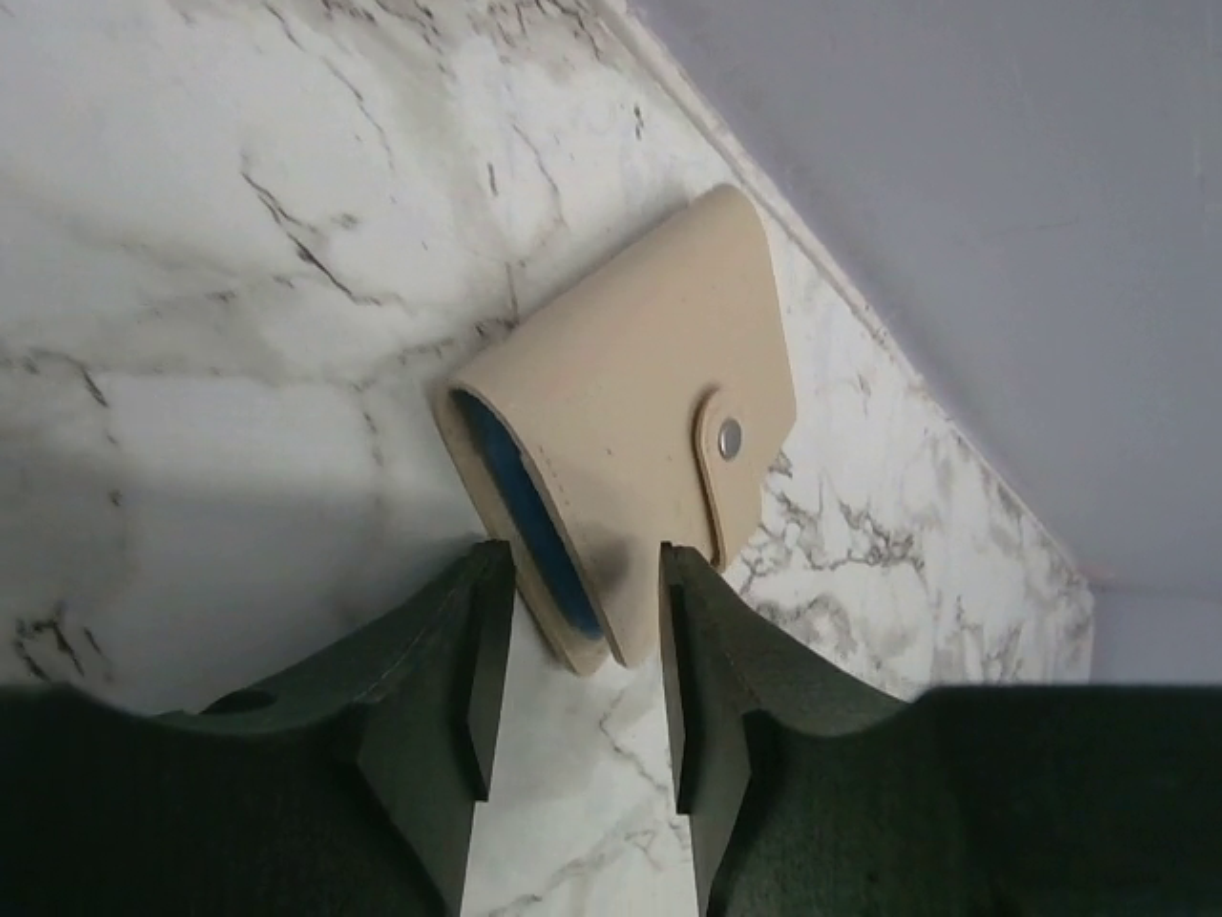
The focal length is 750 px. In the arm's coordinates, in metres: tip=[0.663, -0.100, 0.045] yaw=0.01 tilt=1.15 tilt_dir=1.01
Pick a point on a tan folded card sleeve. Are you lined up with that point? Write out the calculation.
Tan folded card sleeve: at (621, 411)
Where the gripper would land if lowered vertically: (583, 562)
Gap right in the picture ~ 0.007 m
Gap up in the picture ~ 0.031 m
Picture right, in the arm's axes = (cos(yaw), sin(yaw)) = (cos(0.01), sin(0.01)) = (1.000, 0.010)
Picture up, in the arm's axes = (-sin(yaw), cos(yaw)) = (-0.010, 1.000)
Move = gap right * picture right + gap up * picture up = 0.007 * (1.000, 0.010) + 0.031 * (-0.010, 1.000) = (0.007, 0.031) m
Target = tip + move = (0.663, -0.100) + (0.007, 0.031) = (0.670, -0.069) m
Distance to move = sqrt(0.007**2 + 0.031**2) = 0.032 m
Lined up (within 0.02 m)? 0.032 >= 0.02, so no
